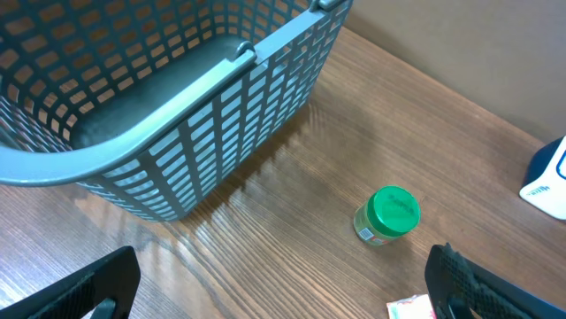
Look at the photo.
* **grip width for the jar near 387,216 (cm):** 6
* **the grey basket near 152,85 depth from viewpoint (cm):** 51
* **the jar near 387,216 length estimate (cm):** 10
